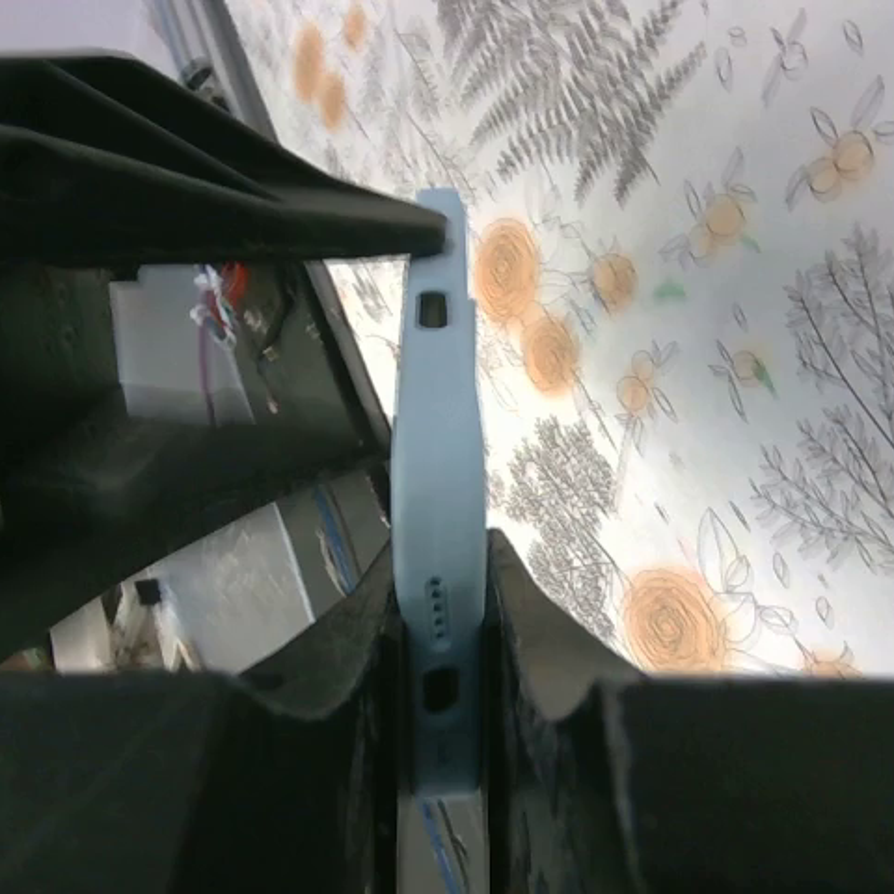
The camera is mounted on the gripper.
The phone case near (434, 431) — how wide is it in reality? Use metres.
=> 0.013 meters
